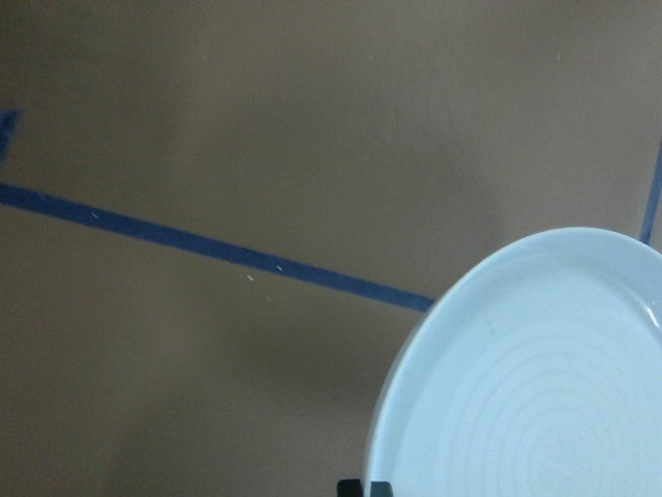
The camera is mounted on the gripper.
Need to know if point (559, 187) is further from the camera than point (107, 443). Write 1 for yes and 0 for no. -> 1
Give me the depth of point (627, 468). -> 20.9 cm
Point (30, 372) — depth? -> 22.8 cm
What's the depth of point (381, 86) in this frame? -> 27.7 cm
